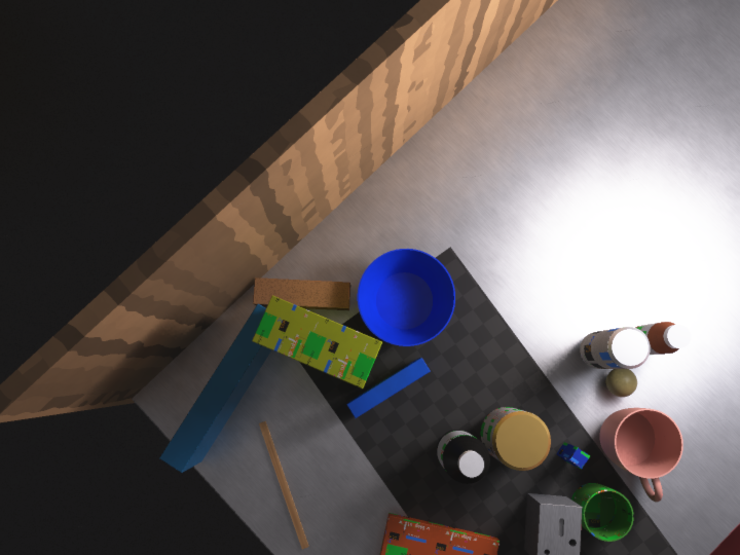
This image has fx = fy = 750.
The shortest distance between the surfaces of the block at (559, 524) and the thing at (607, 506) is 0.005 metres.
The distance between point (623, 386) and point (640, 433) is 0.082 metres.
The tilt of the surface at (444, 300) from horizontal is 68 deg.
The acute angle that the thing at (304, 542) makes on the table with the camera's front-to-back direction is 20 deg.
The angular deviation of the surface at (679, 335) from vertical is 90 deg.
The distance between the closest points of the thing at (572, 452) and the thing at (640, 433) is 0.031 metres.
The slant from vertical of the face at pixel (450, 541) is 90 deg.
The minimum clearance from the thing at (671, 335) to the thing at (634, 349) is 0.019 metres.
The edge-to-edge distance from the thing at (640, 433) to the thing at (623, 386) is 0.016 metres.
